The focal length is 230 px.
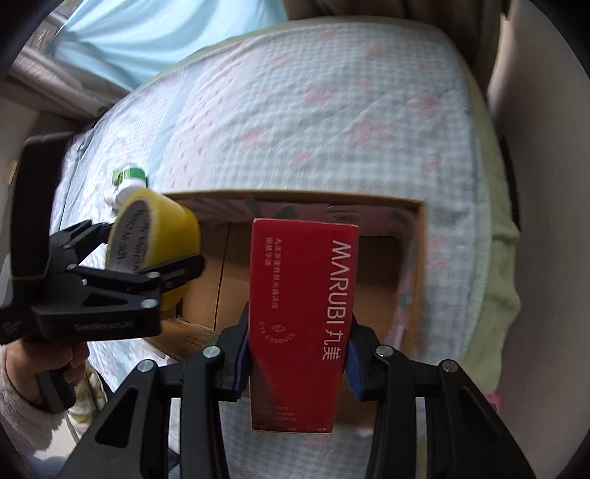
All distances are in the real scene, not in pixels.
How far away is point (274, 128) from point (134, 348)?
1.604ft

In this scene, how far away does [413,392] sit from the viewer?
0.053 meters

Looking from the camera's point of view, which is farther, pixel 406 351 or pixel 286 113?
pixel 286 113

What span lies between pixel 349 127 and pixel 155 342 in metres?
0.354

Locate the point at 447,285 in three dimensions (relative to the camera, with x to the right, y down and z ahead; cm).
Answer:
(15.7, 3.5, 19.3)

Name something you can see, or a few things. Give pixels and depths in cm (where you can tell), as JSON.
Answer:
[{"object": "red MARUBI carton", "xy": [302, 313], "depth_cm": 8.3}, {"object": "wall", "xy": [546, 184]}]

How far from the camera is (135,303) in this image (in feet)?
0.289

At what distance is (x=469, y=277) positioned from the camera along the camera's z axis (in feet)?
0.606

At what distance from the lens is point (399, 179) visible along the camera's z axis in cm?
22.8

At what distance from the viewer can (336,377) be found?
8.4cm

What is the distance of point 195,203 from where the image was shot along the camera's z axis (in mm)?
221

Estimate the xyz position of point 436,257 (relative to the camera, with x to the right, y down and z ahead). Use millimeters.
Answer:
(146, 7, 202)

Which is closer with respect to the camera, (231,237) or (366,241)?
(366,241)

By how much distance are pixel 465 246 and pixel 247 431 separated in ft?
1.194

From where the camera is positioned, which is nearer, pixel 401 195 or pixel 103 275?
pixel 103 275

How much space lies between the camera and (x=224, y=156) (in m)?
0.324

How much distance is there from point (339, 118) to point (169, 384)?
323 millimetres

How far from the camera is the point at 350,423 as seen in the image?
0.414 feet
